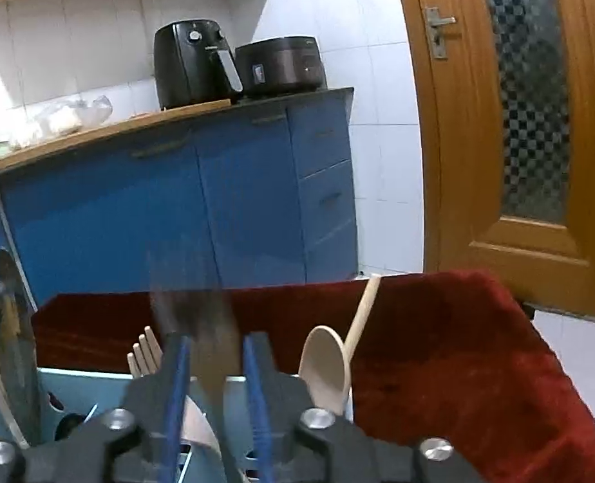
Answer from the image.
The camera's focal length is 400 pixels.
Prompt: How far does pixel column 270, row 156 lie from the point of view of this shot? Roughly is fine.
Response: ~113 cm.

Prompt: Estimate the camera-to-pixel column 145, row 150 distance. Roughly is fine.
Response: ~77 cm.

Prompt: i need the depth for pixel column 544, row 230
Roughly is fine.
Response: ~119 cm.

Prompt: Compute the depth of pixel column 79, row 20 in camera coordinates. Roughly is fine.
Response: ~101 cm.

